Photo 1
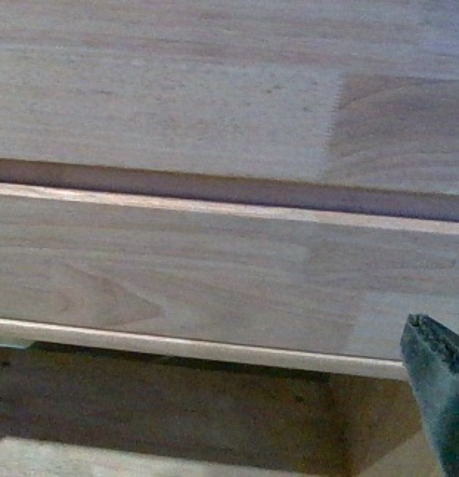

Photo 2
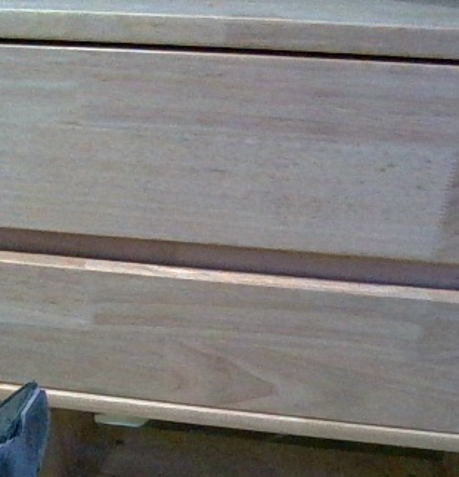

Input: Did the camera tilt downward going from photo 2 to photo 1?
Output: yes
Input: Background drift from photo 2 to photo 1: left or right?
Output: left
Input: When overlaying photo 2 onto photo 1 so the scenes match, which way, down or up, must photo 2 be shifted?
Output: up
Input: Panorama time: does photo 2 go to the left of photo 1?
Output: yes
